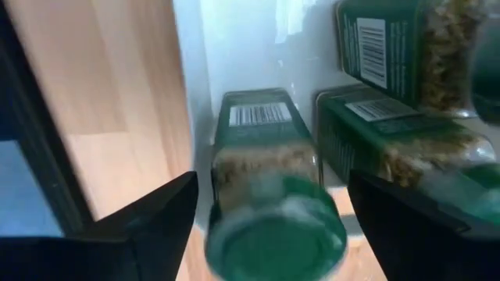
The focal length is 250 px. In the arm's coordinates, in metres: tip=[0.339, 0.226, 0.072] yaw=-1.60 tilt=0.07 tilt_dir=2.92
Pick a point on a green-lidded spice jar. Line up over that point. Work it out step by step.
Green-lidded spice jar: at (276, 238)
Where the gripper would land: (274, 183)
Error right in the picture: about -0.002 m
Error up in the picture: about 0.004 m
Picture right, in the arm's axes = (cos(yaw), sin(yaw)) = (cos(-1.60), sin(-1.60)) = (-0.029, -1.000)
Picture up, in the arm's axes = (-sin(yaw), cos(yaw)) = (1.000, -0.029)
Move = error right * picture right + error up * picture up = -0.002 * (-0.029, -1.000) + 0.004 * (1.000, -0.029) = (0.004, 0.002) m
Goal = tip + move = (0.339, 0.226) + (0.004, 0.002) = (0.343, 0.228) m
Distance to move = sqrt(0.004^2 + 0.002^2) = 0.004 m
Lined up before moving (within 0.02 m)? 0.004 < 0.02, so yes
